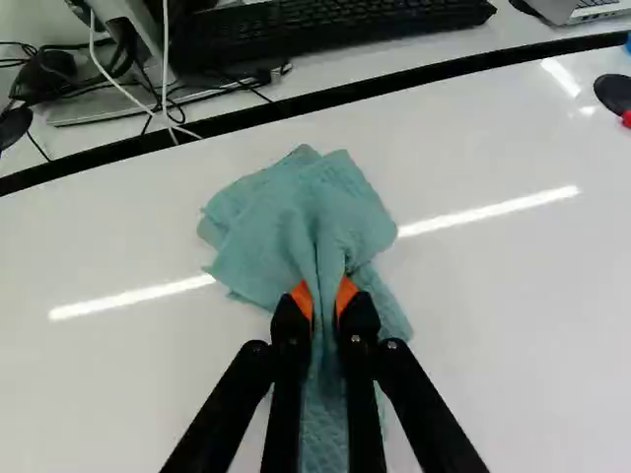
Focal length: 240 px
- Does the surface at x=141, y=101 fall at a range of less than 20 inches from the camera? (Y/N)
- Y
- The white table at x=109, y=237 and the surface at x=465, y=423: which of them is farther from the lens? Reply in plain English.
- Of the white table at x=109, y=237 and the surface at x=465, y=423, the camera is farther from the white table at x=109, y=237.
- Depth to the surface at x=548, y=139, please. Reply in plain English.
- The surface at x=548, y=139 appears at a camera distance of 10.1 inches.
- I need to know which of the surface at x=582, y=361 and the surface at x=178, y=450 is farther from the camera. Reply in plain English.
- Of the surface at x=582, y=361 and the surface at x=178, y=450, the one with the larger depth is the surface at x=582, y=361.
- Depth of the surface at x=385, y=194 from the viewer? Reply in plain English.
- The range from the camera to the surface at x=385, y=194 is 9.6 inches.
- How far off is the surface at x=284, y=134 from whoever took this picture? Reply in plain English.
- From where the picture was taken, the surface at x=284, y=134 is about 11.2 inches away.
- Between the surface at x=465, y=423 and the white table at x=109, y=237, what's the distance? Reply in plain English.
- The real-world distance between the surface at x=465, y=423 and the white table at x=109, y=237 is approximately 14.4 inches.
- what is distance between the surface at x=385, y=194 and the surface at x=284, y=134
Reply in plain English.
- The segment joining the surface at x=385, y=194 and the surface at x=284, y=134 has a length of 5.7 inches.
